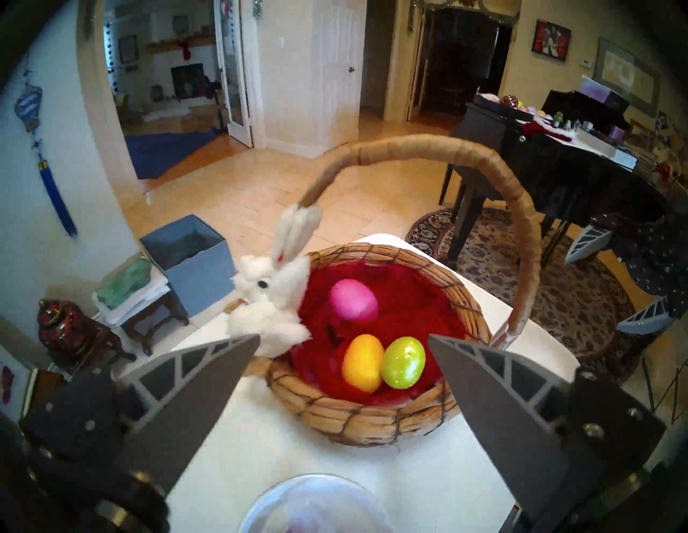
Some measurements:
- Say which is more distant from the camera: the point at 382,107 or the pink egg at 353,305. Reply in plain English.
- The more distant is the point at 382,107.
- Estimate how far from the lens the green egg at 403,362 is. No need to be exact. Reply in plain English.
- Looks like 0.21 meters.
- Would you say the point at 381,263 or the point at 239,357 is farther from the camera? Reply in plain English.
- The farther one is the point at 381,263.
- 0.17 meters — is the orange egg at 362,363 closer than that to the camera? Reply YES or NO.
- NO
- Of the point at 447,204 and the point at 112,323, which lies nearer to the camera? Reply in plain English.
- The point at 112,323 is nearer.
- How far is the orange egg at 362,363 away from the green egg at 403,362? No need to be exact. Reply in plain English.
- I get 0.04 meters.
